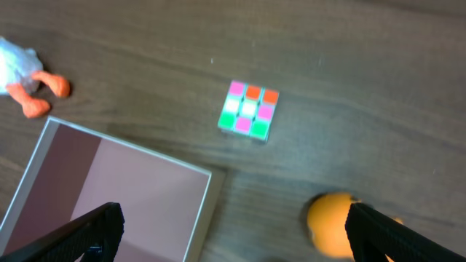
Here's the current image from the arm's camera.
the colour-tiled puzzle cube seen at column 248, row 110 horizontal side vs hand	right
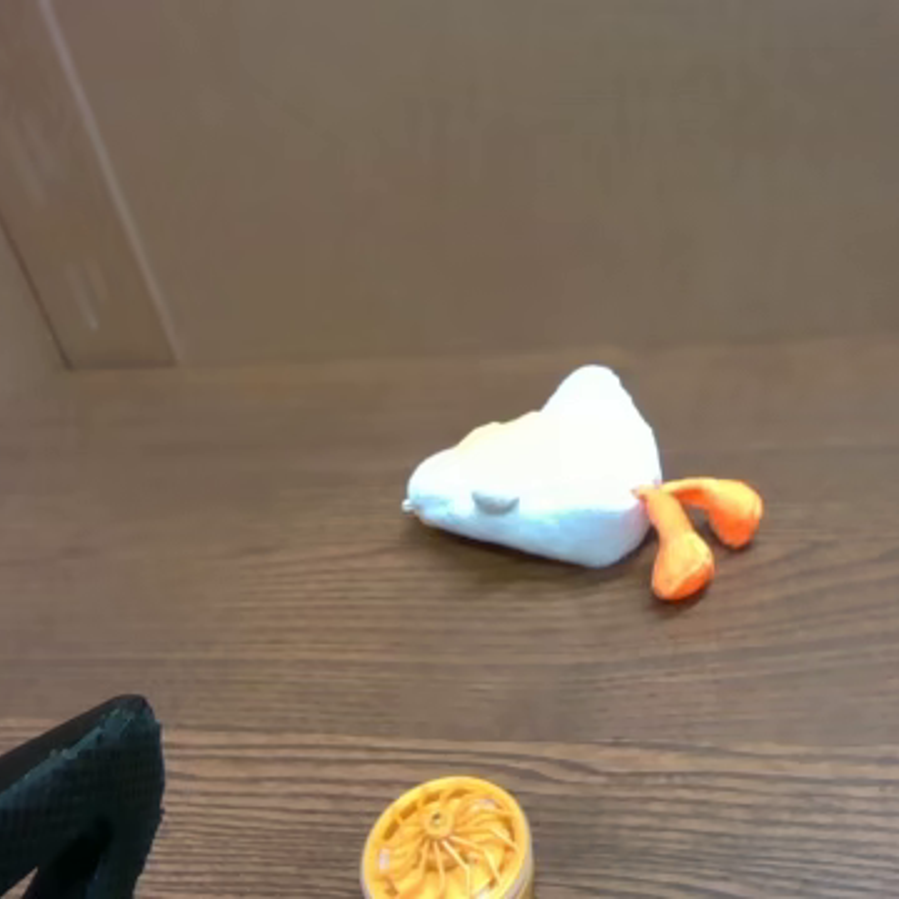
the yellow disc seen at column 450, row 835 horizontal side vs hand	left
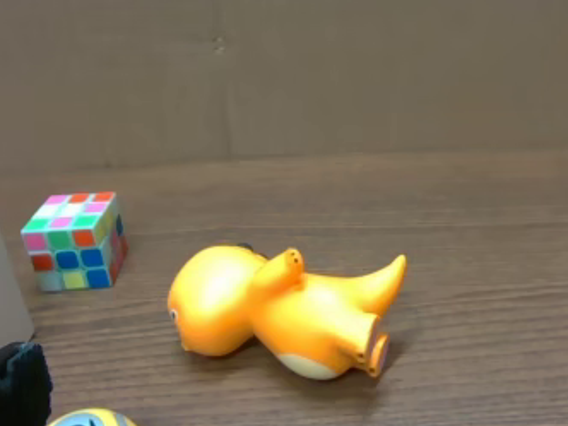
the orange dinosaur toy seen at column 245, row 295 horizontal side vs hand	left
